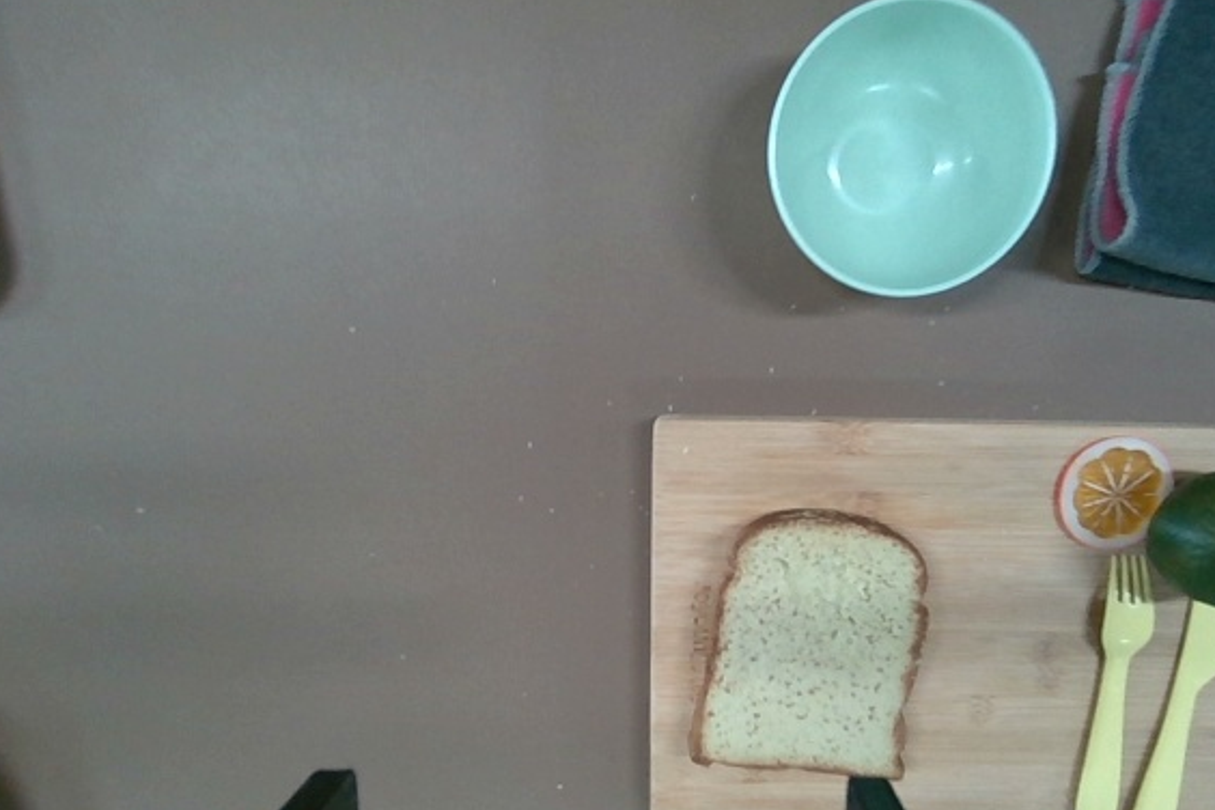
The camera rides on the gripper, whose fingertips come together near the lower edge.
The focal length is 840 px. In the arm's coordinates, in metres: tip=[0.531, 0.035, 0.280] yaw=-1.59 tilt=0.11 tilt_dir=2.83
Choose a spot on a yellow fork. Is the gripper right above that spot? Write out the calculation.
Yellow fork: at (1129, 617)
Going straight down, the gripper lands at: (654, 494)
Gap right in the picture ~ 0.246 m
Gap up in the picture ~ -0.064 m
Picture right, in the arm's axes = (cos(yaw), sin(yaw)) = (cos(-1.59), sin(-1.59)) = (-0.019, -1.000)
Picture up, in the arm's axes = (-sin(yaw), cos(yaw)) = (1.000, -0.019)
Move = gap right * picture right + gap up * picture up = 0.246 * (-0.019, -1.000) + (-0.064) * (1.000, -0.019) = (-0.069, -0.245) m
Target = tip + move = (0.531, 0.035) + (-0.069, -0.245) = (0.462, -0.210) m
Distance to move = sqrt((-0.069)**2 + (-0.245)**2) = 0.255 m
Lined up (within 0.02 m)? 0.255 >= 0.02, so no
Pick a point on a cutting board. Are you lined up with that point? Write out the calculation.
Cutting board: at (996, 716)
Going straight down, the gripper lands at: (654, 494)
Gap right in the picture ~ 0.186 m
Gap up in the picture ~ -0.126 m
Picture right, in the arm's axes = (cos(yaw), sin(yaw)) = (cos(-1.59), sin(-1.59)) = (-0.019, -1.000)
Picture up, in the arm's axes = (-sin(yaw), cos(yaw)) = (1.000, -0.019)
Move = gap right * picture right + gap up * picture up = 0.186 * (-0.019, -1.000) + (-0.126) * (1.000, -0.019) = (-0.130, -0.184) m
Target = tip + move = (0.531, 0.035) + (-0.130, -0.184) = (0.401, -0.149) m
Distance to move = sqrt((-0.130)**2 + (-0.184)**2) = 0.225 m
Lined up (within 0.02 m)? 0.225 >= 0.02, so no
